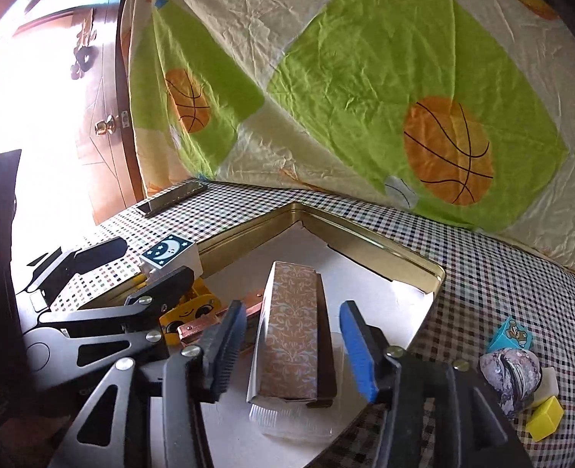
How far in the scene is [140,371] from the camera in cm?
6.2

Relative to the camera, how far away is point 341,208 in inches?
15.31

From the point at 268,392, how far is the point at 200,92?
1.703 feet

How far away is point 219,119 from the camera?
16.80 inches

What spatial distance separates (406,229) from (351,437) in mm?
299

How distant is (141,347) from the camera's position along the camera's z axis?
0.242 ft

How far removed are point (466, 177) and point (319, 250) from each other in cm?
25.2

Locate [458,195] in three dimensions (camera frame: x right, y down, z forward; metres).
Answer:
(0.262, -0.063, 0.288)

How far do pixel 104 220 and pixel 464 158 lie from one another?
1349 millimetres

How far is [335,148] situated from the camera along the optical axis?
368 millimetres

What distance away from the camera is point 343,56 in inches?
10.49

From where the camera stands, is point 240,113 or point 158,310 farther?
point 240,113

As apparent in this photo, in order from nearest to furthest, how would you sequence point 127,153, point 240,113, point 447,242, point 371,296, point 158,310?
point 158,310
point 371,296
point 447,242
point 240,113
point 127,153

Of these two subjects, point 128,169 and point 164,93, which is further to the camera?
point 128,169

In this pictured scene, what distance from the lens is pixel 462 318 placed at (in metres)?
0.182

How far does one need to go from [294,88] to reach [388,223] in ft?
0.873

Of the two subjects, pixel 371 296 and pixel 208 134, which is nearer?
pixel 371 296

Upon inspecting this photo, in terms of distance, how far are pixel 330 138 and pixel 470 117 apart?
0.229m

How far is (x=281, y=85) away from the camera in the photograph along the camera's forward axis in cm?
34.0

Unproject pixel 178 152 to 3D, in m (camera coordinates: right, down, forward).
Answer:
(-0.279, -0.210, 0.530)

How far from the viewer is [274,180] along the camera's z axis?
460mm

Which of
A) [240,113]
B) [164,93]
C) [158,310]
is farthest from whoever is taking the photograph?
[164,93]

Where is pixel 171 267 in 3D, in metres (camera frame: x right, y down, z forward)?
(-0.082, 0.023, 0.152)
